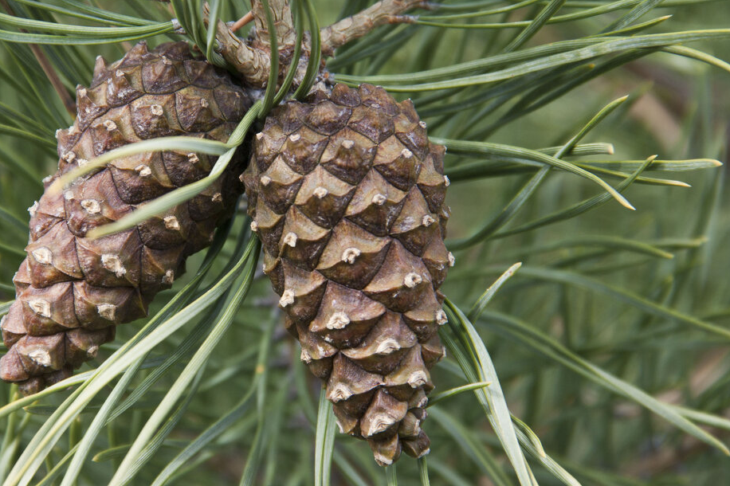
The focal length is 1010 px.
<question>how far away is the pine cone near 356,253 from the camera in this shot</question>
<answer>Looks like 13.2 centimeters.</answer>
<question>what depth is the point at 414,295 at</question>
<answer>Looks like 13.4 centimeters.</answer>
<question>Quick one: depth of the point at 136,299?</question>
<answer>About 14.2 centimeters.</answer>
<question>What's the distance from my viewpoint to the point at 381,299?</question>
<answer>Roughly 13.3 centimeters.</answer>
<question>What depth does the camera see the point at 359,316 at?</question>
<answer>Around 13.3 centimeters.</answer>
